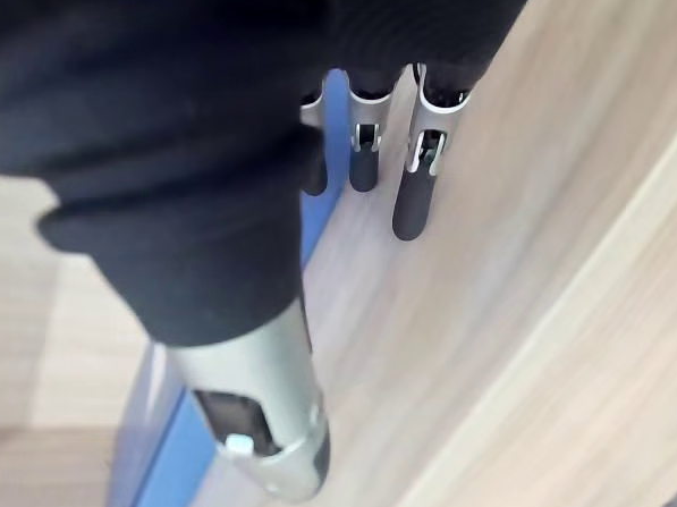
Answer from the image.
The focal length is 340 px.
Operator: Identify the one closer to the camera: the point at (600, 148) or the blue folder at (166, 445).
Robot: The point at (600, 148)
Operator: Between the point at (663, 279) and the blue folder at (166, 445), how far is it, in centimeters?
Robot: About 25.2 cm
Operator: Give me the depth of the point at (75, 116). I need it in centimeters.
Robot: About 3.9 cm
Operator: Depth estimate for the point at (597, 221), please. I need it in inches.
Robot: About 3.2 in
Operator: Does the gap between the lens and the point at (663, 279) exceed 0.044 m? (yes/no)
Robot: Yes
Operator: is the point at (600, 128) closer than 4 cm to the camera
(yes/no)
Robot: No
